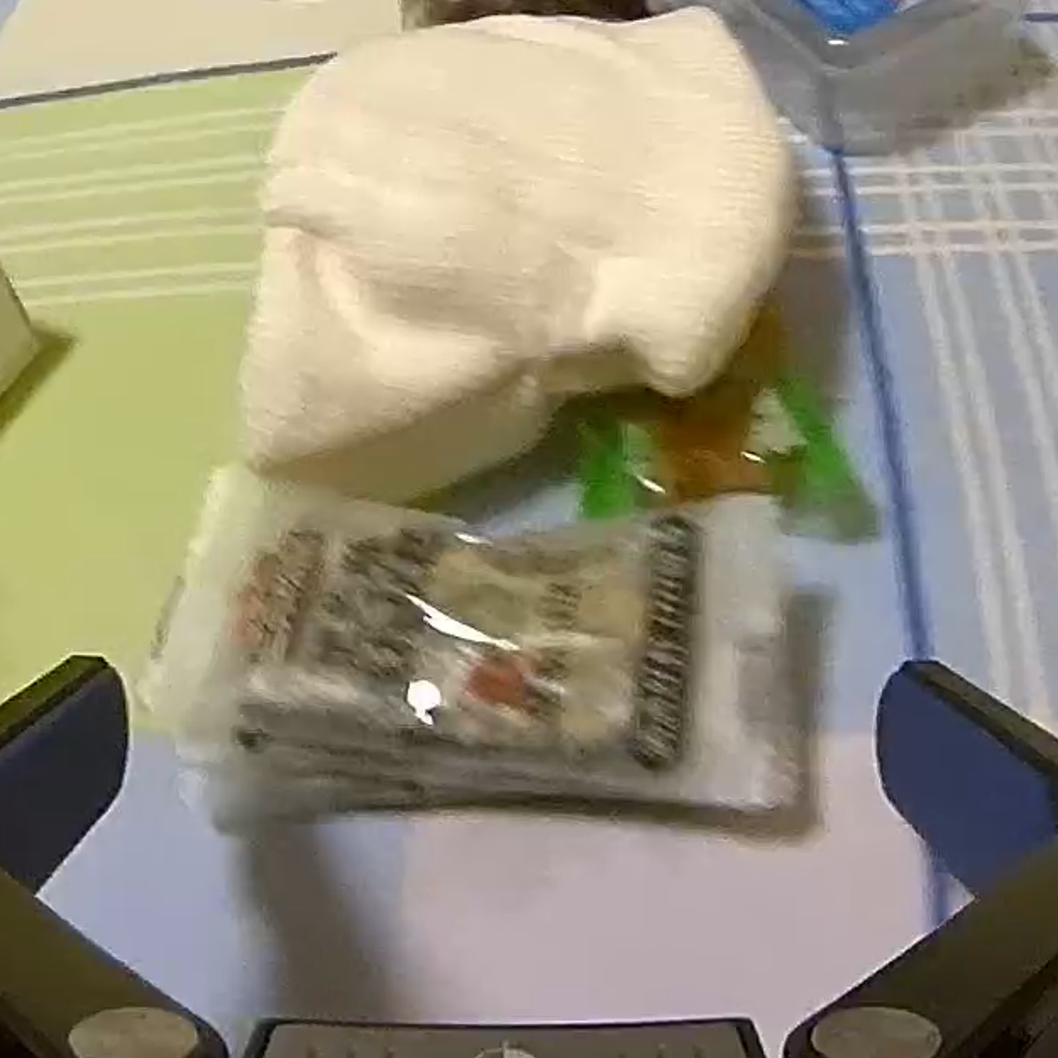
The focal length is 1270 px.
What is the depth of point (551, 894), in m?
0.168
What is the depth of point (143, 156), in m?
0.292
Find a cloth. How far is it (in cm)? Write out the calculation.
Position in the image: (510, 219)
Endpoints: (261, 267), (785, 247)
Size in pixels = sqrt((785 - 261)^2 + (267 - 247)^2) = 524 px
Physical size ≈ 8.2 cm
Depth = focal length * physical size / size in pixels = 1270 * 8.2 / 524 = 19.9 cm
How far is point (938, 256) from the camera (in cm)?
23.5
